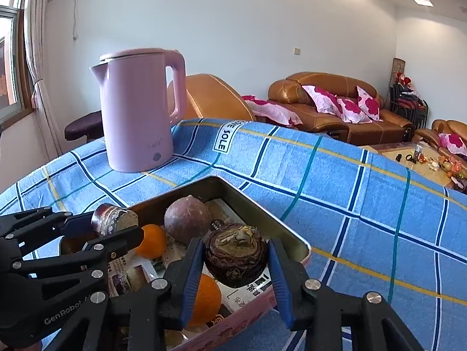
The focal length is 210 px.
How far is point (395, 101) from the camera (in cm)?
260.7
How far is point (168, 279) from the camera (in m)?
0.082
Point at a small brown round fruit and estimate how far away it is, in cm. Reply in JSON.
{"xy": [186, 216], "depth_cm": 19.2}
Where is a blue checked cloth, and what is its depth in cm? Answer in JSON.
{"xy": [381, 227], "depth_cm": 22.8}
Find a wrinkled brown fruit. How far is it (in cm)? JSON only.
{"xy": [235, 252], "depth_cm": 10.8}
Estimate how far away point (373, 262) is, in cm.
19.0
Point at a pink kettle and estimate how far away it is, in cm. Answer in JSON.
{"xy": [131, 77], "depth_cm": 26.8}
